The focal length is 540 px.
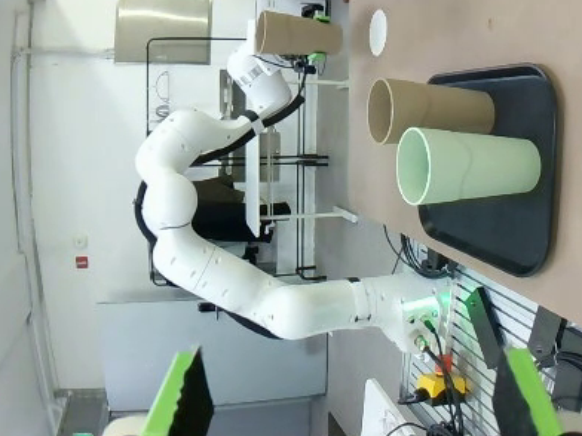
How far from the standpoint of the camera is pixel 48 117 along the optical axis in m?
4.15

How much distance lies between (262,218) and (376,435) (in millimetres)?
2676

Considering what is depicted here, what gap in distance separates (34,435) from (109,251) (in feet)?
5.67

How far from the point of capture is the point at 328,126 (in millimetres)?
4073

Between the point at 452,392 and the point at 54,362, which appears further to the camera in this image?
the point at 54,362

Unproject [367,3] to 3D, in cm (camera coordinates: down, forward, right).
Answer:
(-47.4, 109.9, 16.5)

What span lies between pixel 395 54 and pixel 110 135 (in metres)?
3.72

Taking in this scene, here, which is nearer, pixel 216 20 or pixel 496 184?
pixel 496 184

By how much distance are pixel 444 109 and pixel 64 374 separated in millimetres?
4854

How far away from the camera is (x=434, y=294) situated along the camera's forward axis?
1112mm

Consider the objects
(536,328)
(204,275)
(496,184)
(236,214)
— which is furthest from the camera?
(236,214)

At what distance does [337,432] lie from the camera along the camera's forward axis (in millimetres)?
4415

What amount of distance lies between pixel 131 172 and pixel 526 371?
4.48 metres

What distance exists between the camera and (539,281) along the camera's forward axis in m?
0.60

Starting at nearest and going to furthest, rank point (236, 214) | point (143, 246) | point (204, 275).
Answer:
point (204, 275) < point (236, 214) < point (143, 246)

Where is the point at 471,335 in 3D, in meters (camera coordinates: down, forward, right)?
(0.241, 1.015, 0.363)

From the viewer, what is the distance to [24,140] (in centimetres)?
399.6

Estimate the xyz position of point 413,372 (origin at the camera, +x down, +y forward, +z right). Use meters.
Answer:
(0.365, 1.186, 0.284)

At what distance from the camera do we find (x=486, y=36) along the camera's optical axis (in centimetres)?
67.9

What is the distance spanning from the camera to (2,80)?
3.57m

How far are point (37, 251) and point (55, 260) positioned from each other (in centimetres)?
18.3

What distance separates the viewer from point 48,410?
167.77 inches

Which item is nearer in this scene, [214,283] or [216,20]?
[214,283]
